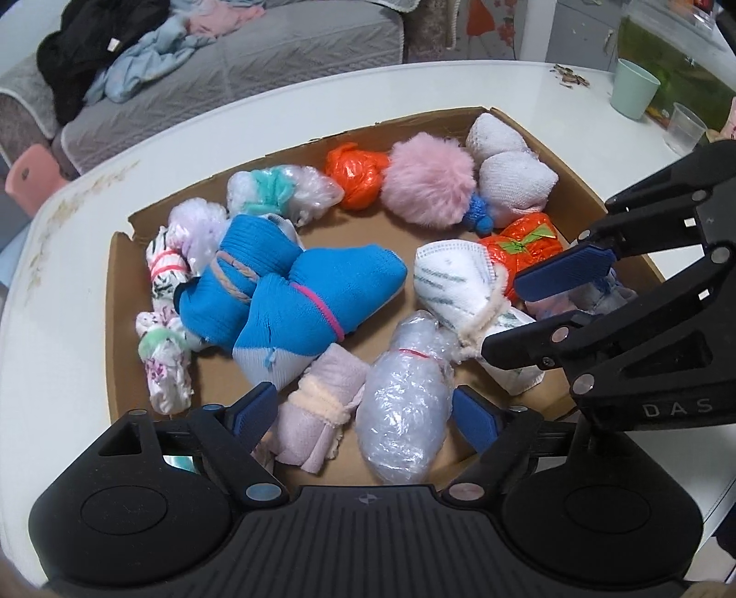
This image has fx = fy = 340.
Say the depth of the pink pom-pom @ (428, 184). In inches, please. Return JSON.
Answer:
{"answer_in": 8.1}
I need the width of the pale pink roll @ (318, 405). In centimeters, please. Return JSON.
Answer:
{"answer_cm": 3.2}
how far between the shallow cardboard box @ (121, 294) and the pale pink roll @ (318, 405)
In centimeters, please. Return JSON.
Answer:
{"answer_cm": 15.1}
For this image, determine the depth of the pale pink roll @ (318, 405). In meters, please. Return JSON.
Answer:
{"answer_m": 0.159}
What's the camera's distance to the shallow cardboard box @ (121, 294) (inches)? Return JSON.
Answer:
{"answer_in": 7.1}
